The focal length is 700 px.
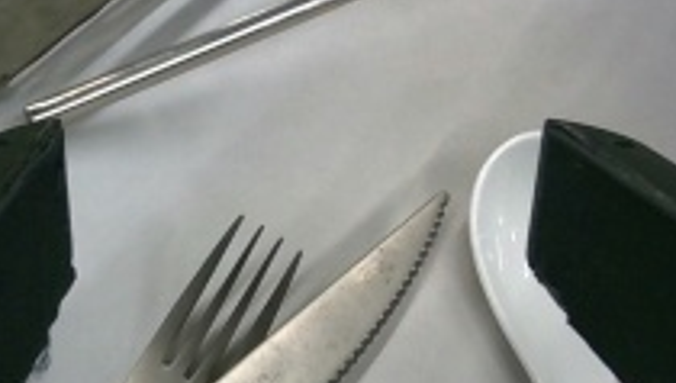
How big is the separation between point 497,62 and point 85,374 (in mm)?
156

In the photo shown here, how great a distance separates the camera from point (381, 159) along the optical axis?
20.6 centimetres

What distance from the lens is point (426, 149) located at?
0.211m

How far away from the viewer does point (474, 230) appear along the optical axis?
18.5 cm

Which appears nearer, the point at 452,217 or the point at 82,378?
the point at 82,378

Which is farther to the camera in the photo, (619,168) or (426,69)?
(426,69)

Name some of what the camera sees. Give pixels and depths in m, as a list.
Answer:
- fork (197, 349): 0.169 m

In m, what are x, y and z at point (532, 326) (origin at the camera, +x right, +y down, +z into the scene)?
(0.047, 0.032, 0.184)

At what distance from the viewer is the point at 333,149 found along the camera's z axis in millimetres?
203

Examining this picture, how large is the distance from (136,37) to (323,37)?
59 millimetres

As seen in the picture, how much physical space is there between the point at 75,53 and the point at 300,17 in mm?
67

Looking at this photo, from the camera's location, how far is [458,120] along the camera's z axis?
0.219m

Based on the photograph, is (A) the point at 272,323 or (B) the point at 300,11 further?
(B) the point at 300,11

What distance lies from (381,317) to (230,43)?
0.084 meters

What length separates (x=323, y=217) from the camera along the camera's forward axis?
19.4 cm

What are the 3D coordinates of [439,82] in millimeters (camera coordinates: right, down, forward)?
(31, -35, 223)

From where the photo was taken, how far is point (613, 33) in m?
0.251

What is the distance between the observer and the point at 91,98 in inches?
7.33
